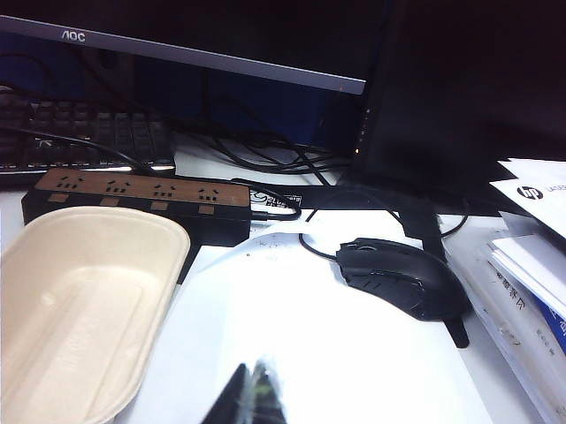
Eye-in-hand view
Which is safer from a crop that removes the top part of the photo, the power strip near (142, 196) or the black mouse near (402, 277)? the black mouse
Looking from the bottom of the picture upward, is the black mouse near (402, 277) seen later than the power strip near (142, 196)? no
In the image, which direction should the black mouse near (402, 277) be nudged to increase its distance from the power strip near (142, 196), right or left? right
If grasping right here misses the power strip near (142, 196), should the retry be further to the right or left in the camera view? left
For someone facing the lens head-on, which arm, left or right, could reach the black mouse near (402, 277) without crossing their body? left
